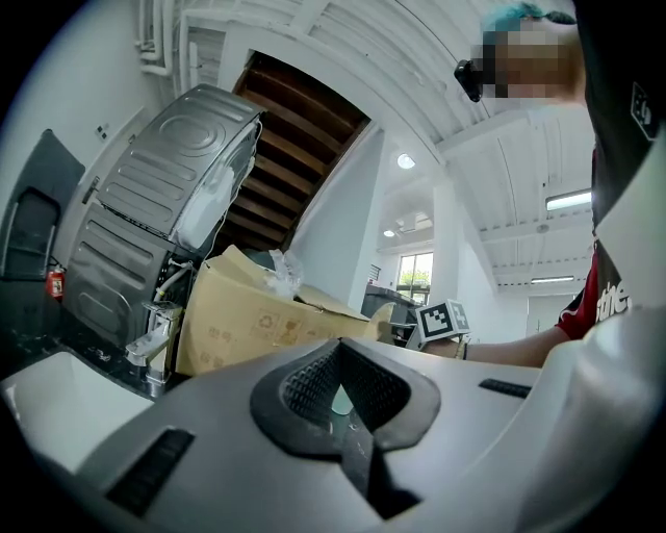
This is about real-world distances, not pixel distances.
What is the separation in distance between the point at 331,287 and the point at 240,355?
0.652 meters

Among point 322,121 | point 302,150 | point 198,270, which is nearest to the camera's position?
point 198,270

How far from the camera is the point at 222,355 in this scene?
29.6 cm

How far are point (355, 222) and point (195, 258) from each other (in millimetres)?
944

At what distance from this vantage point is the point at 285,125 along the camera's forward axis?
1159 mm

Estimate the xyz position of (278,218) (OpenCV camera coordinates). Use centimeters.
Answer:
(-71.3, -59.0, 189.9)

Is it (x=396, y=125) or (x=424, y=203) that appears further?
(x=424, y=203)

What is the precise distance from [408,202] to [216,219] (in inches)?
138.62

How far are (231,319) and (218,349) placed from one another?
8.7cm

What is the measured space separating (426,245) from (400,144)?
297.8 centimetres

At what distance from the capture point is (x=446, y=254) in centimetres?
121.6

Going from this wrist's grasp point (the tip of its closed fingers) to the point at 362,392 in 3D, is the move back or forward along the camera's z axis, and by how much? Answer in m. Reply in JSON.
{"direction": "back", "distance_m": 0.033}

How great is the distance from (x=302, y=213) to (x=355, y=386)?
190.4cm

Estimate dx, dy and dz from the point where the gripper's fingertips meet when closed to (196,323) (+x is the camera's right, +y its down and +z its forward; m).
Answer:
(-0.322, 0.081, 0.168)

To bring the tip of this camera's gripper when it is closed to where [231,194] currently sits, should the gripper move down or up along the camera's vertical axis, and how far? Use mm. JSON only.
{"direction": "up", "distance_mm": 487}

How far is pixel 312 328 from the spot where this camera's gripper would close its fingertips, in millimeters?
314

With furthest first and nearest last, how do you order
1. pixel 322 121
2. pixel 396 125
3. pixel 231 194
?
pixel 322 121
pixel 396 125
pixel 231 194

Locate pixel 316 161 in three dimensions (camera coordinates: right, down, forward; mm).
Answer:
(-185, -1085, 1489)

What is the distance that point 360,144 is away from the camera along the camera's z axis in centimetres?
138.6

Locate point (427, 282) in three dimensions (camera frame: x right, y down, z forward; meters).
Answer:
(2.324, 0.461, 3.599)

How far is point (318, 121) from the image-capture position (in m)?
1.197

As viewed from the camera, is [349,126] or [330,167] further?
[330,167]

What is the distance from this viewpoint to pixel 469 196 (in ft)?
5.670

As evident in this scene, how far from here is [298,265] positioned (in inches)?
22.52

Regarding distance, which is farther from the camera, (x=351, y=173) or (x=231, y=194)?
(x=351, y=173)

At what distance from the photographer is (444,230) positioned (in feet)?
4.269

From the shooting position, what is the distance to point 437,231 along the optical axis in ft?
4.493
